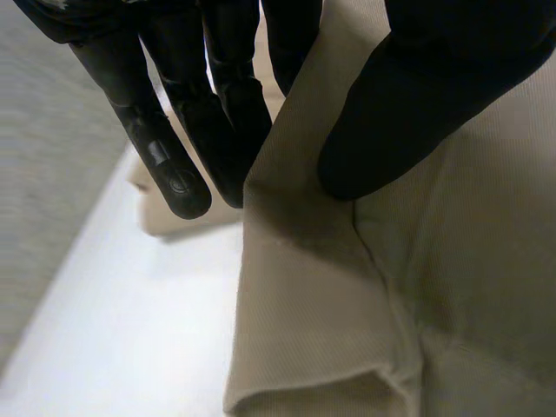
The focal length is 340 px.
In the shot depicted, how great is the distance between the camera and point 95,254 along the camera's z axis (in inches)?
21.22

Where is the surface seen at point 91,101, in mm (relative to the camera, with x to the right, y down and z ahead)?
(-354, -208, 639)

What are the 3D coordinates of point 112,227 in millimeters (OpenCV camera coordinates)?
(-266, 25, 542)

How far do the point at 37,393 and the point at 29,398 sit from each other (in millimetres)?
29

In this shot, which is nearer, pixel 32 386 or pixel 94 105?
pixel 32 386

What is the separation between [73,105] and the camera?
622 mm

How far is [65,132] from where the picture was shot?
620mm

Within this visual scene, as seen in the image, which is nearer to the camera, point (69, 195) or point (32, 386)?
point (32, 386)

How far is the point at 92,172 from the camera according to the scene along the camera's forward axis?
2.157 ft

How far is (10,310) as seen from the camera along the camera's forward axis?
1.998 ft

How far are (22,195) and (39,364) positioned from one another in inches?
11.35

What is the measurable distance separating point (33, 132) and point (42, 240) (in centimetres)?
19.4

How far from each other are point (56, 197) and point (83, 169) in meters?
0.070

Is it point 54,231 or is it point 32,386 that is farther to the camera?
point 54,231

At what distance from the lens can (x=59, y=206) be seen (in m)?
0.631

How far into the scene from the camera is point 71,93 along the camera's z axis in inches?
24.29

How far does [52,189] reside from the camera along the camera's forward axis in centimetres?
62.1
